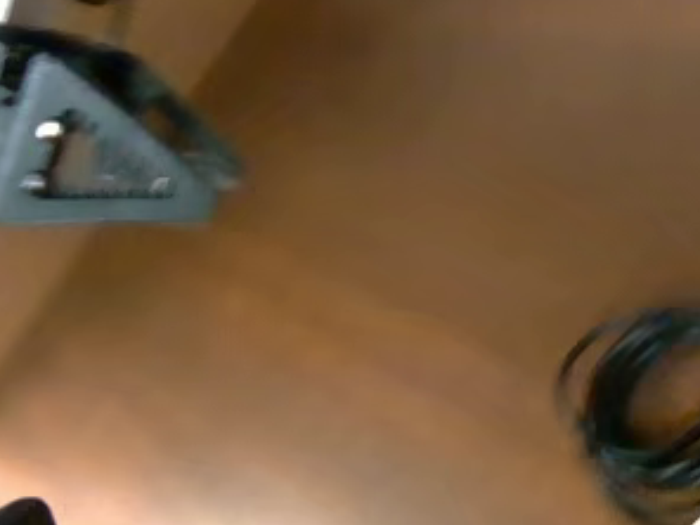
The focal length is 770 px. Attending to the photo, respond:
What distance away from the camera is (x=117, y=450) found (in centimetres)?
75.3

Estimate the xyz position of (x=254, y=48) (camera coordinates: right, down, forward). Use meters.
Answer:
(-0.119, -0.274, 1.010)

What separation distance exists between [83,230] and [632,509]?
0.805 m

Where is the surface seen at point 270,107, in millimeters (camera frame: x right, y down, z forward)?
(-88, -179, 906)

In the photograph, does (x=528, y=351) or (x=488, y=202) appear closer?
(x=528, y=351)

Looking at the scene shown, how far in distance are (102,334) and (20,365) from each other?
0.153 meters

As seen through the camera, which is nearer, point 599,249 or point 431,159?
point 599,249

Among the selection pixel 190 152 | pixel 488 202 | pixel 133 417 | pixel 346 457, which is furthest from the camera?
pixel 133 417

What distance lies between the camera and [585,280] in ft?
1.686

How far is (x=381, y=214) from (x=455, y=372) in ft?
0.631

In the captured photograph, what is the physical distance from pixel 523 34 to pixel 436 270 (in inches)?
9.72

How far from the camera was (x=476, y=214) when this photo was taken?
0.611 meters

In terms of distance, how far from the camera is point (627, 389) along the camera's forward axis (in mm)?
446

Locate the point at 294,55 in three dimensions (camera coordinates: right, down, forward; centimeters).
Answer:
(-6.4, -24.8, 93.8)

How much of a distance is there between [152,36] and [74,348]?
1.340 ft

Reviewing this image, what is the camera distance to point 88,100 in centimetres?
29.0

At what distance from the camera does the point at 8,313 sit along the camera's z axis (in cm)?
99.6

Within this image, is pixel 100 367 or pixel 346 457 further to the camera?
pixel 100 367

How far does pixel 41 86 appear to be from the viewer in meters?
0.285

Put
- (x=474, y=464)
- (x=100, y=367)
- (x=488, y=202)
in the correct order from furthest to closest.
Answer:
1. (x=100, y=367)
2. (x=488, y=202)
3. (x=474, y=464)

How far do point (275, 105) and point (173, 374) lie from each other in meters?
0.336

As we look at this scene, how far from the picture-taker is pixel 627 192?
0.527 m

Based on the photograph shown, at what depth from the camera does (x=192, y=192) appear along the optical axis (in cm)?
31.4
